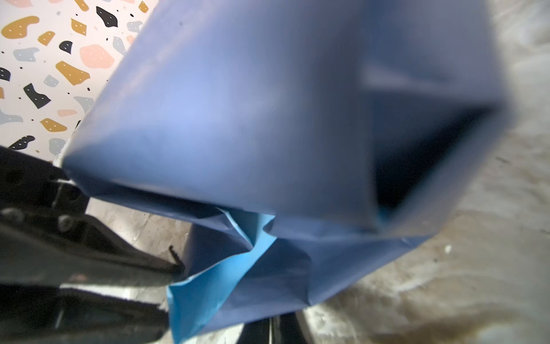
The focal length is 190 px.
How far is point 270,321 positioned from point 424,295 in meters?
0.058

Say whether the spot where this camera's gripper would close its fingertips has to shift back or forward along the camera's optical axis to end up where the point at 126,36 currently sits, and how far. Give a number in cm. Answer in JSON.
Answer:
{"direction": "forward", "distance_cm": 40.7}

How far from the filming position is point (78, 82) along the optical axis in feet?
1.518

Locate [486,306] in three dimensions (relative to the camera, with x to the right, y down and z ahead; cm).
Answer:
(7.1, 4.2, 6.3)

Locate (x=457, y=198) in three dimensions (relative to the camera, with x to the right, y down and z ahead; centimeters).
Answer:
(7.3, 1.1, 7.6)

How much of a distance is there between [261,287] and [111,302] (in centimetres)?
7.3

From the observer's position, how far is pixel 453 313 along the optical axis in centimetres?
6.6

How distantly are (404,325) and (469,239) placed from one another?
0.038 meters

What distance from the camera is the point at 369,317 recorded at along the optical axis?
76mm

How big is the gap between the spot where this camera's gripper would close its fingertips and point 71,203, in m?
0.118

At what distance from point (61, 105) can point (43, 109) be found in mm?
32

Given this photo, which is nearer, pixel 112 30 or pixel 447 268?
pixel 447 268

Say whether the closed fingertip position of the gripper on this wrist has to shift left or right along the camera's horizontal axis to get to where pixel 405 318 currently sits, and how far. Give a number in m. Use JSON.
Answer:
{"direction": "right", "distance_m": 0.051}

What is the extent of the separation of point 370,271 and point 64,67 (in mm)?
679

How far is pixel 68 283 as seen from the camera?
62 millimetres

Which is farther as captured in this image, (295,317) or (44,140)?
(44,140)

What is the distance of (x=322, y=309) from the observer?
85 millimetres

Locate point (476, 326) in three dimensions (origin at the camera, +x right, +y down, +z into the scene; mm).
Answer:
(67, 48, 63)

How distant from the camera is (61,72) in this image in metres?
0.439

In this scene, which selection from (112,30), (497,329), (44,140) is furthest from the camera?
(112,30)

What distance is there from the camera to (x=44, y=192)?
4.08 inches

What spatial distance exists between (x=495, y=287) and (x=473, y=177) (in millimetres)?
36

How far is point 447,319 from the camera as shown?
6.6cm

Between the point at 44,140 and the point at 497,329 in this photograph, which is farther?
the point at 44,140

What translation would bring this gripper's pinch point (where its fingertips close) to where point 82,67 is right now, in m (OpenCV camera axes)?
(-0.450, -0.281, 0.366)

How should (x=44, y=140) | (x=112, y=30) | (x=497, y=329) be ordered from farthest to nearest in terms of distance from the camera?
(x=112, y=30) > (x=44, y=140) > (x=497, y=329)

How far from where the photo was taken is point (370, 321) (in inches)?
2.98
